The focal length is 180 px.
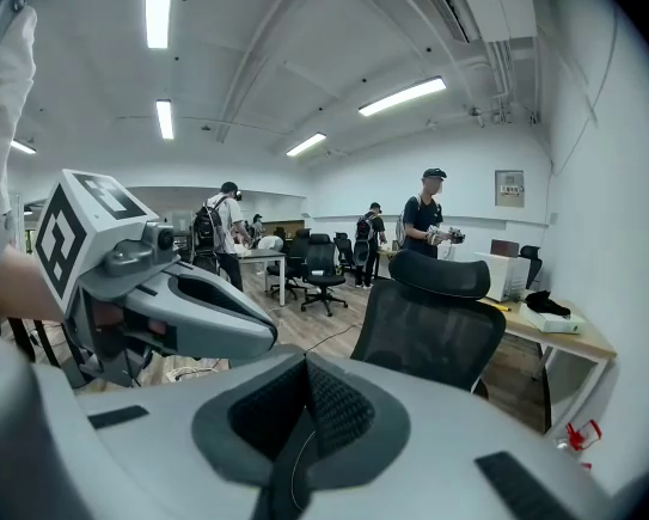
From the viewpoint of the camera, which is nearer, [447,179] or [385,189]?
[447,179]

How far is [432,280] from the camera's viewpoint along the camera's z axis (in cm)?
59.8

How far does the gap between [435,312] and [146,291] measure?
0.750 m

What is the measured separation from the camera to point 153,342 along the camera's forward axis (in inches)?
2.80

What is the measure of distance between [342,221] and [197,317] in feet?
14.773

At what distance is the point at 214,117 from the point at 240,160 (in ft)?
4.629

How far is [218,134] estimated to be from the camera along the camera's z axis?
3.288m

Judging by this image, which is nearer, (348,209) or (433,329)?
(433,329)

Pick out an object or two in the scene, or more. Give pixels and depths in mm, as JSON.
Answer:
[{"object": "chair", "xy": [433, 316], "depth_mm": 596}]

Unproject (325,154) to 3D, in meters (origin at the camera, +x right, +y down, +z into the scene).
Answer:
(0.067, -2.626, 4.178)

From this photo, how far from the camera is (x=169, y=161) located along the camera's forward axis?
3060 millimetres

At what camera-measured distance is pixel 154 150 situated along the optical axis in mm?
2753

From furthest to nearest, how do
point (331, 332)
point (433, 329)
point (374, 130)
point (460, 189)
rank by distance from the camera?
point (374, 130)
point (460, 189)
point (331, 332)
point (433, 329)

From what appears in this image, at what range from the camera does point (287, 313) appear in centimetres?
232.1

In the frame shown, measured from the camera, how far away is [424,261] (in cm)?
65.1

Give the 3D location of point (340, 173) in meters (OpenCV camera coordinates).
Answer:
(0.421, -2.196, 4.397)

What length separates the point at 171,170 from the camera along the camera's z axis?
316.2 centimetres

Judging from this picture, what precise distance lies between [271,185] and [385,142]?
3069 millimetres
